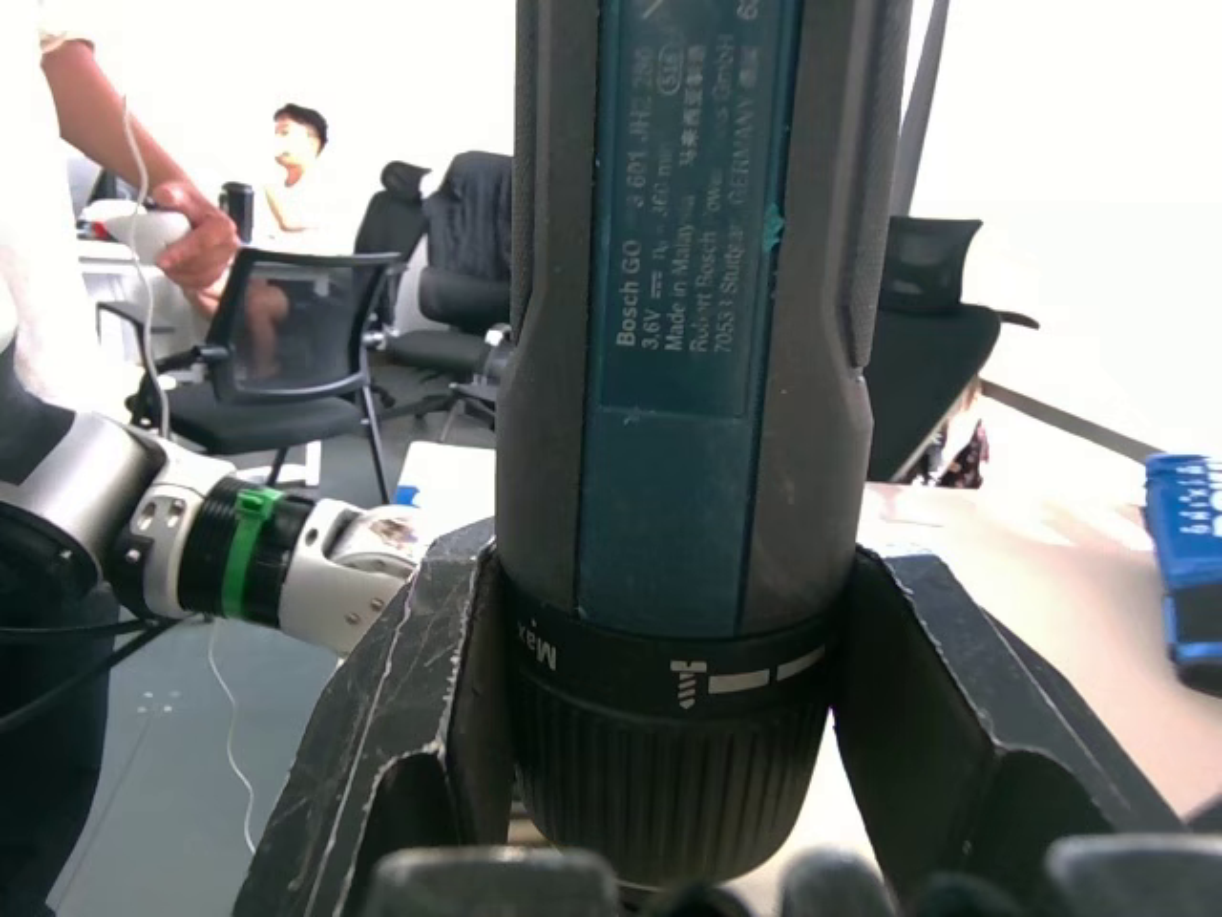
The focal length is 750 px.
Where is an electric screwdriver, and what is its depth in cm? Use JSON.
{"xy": [707, 151], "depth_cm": 6.1}
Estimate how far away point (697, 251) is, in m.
0.062
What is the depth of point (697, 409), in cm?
6.5
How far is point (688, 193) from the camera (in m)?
0.062
